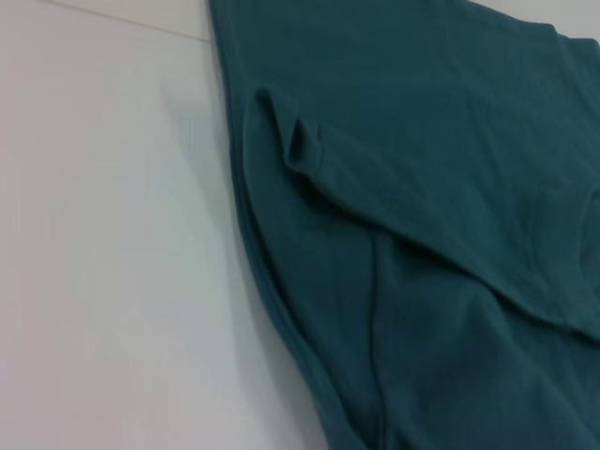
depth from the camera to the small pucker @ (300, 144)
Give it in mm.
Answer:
285
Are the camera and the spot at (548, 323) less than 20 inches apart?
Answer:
Yes.
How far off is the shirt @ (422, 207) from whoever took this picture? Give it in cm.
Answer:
30.2
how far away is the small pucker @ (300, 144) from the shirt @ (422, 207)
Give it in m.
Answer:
0.073
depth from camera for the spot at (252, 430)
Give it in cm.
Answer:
20.1
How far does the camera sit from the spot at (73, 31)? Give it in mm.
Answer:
272
